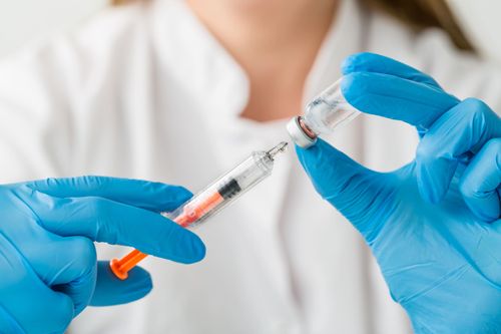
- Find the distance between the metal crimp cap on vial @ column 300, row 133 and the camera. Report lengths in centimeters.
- Approx. 42.3 centimeters.
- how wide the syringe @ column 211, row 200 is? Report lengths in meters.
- Approx. 0.011 meters.
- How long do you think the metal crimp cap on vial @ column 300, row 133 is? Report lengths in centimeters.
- Approx. 1.3 centimeters.
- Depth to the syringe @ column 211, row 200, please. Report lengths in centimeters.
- Approx. 44.0 centimeters.
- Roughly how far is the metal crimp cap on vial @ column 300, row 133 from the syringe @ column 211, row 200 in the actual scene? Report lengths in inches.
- Approx. 1.9 inches.
